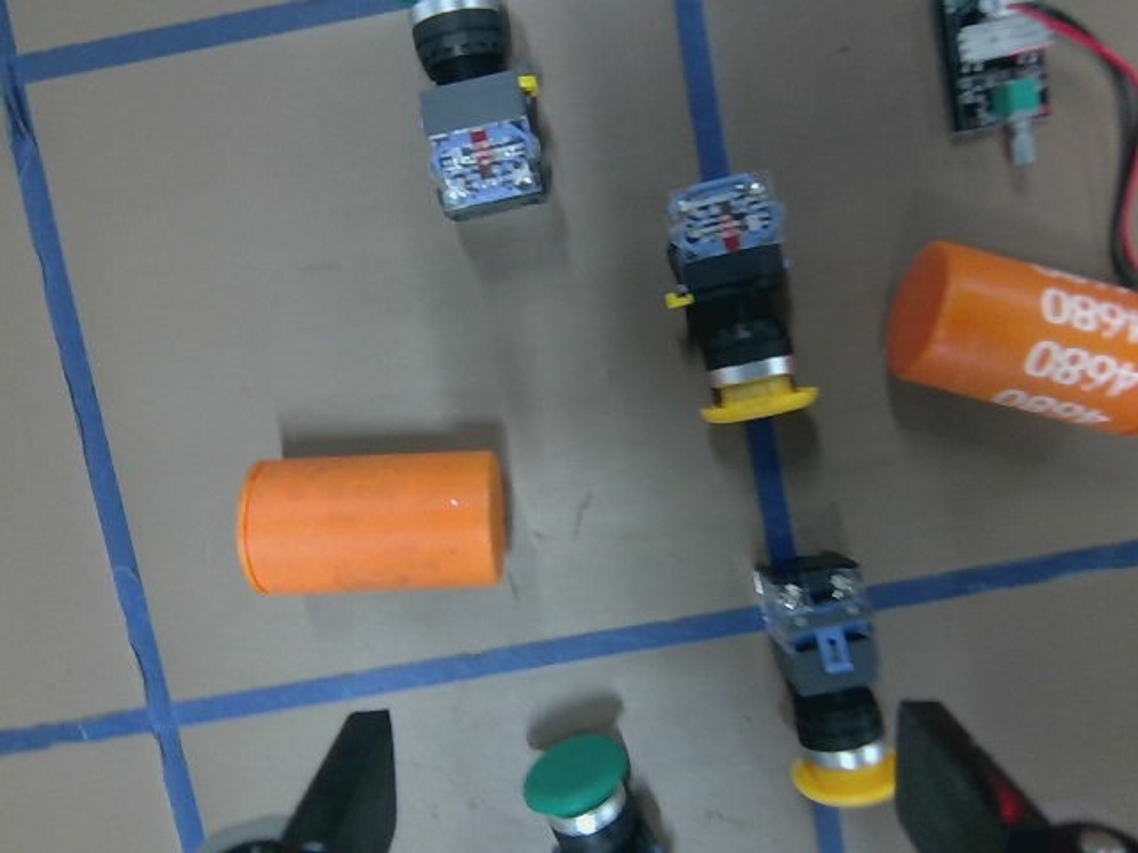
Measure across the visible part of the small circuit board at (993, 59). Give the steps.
Physical size ≈ 3.5 cm
Opposite edges: (944, 67), (1044, 52)
Apparent size = √((1044 − 944)² + (67 − 52)²) = 101 px
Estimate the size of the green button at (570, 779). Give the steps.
Physical size ≈ 3.8 cm
Opposite edges: (533, 808), (618, 744)
Apparent size = √((618 − 533)² + (808 − 744)²) = 106 px
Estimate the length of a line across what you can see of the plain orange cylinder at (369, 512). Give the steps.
Physical size ≈ 4.3 cm
Opposite edges: (367, 457), (373, 588)
Apparent size = √((373 − 367)² + (588 − 457)²) = 131 px
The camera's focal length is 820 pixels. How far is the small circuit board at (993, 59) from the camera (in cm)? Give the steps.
Distance = focal length × physical size ÷ apparent size = 820 × 3.5 ÷ 101 = 28.4 cm
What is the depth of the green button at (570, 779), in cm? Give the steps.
Distance = focal length × physical size ÷ apparent size = 820 × 3.8 ÷ 106 = 29.4 cm
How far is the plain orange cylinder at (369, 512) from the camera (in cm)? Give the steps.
Distance = focal length × physical size ÷ apparent size = 820 × 4.3 ÷ 131 = 26.9 cm
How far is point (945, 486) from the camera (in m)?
0.300
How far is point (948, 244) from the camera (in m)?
0.263
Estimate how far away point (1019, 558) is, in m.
0.302
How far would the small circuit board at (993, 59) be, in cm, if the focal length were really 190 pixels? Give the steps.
Distance = focal length × physical size ÷ apparent size = 190 × 3.5 ÷ 101 = 6.6 cm
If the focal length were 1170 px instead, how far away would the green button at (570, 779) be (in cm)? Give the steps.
Distance = focal length × physical size ÷ apparent size = 1170 × 3.8 ÷ 106 = 41.9 cm
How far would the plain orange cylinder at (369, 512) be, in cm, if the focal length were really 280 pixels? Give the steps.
Distance = focal length × physical size ÷ apparent size = 280 × 4.3 ÷ 131 = 9.2 cm
